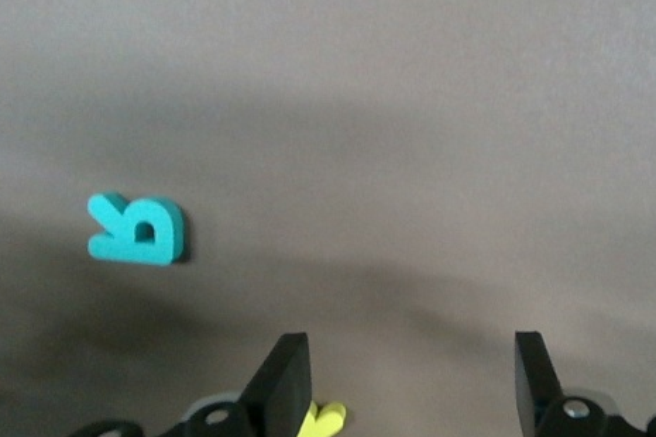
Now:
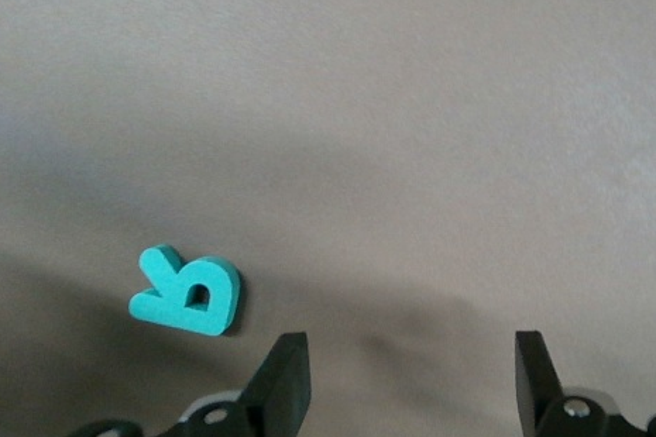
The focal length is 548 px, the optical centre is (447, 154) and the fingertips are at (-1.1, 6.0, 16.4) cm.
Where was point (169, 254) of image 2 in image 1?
[114, 199]
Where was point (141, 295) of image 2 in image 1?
[96, 237]
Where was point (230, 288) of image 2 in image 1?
[171, 222]
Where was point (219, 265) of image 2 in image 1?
[159, 203]
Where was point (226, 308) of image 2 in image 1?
[171, 240]
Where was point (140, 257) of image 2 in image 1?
[88, 203]
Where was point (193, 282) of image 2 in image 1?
[138, 220]
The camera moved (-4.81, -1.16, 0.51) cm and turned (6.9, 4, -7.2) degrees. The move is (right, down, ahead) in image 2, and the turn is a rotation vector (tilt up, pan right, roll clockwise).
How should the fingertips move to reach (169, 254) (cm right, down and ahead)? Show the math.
In image 1: (114, 199)
Lens distortion: small
Without the rotation = (114, 199) rotated by (-6.9, -4, 7.2) degrees = (47, 222)
Parallax in x = 47 − 169 = -122 px
Pixels from centre = 47 − 447 = -400 px
Depth = (focal length × move right − pixels from centre × move ahead) ÷ parallax = (548 × (-4.81) − (-400) × 0.51) ÷ (-122) = (-2635.88 − (-204)) ÷ (-122) = -2431.88 ÷ (-122) = 19.9 cm
Right of the camera ≈ -10.2 cm
Down from the camera ≈ 3.7 cm
Offset = (right, down, depth) − fingertips = (-10.2, 3.7, 19.9) − (-1.1, 6.0, 16.4) = (-9.1, -2.3, 3.5) cm
Between the fingers? no
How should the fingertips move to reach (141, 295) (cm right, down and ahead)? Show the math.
In image 1: (96, 237)
Lens distortion: small
Without the rotation = (96, 237) rotated by (-6.9, -4, 7.2) degrees = (18, 261)
Parallax in x = 18 − 141 = -123 px
Pixels from centre = 18 − 447 = -429 px
Depth = (focal length × move right − pixels from centre × move ahead) ÷ parallax = (548 × (-4.81) − (-429) × 0.51) ÷ (-123) = (-2635.88 − (-218.79)) ÷ (-123) = -2417.09 ÷ (-123) = 19.7 cm
Right of the camera = (x − centre x) × depth ÷ focal length = (141 − 447) × 19.7 ÷ 548 = -11.0 cm
Down from the camera = (y − centre y) × depth ÷ focal length = (295 − 154) × 19.7 ÷ 548 = 5.1 cm
Offset = (right, down, depth) − fingertips = (-11.0, 5.1, 19.7) − (-1.1, 6.0, 16.4) = (-9.9, -0.9, 3.3) cm
Between the fingers? no
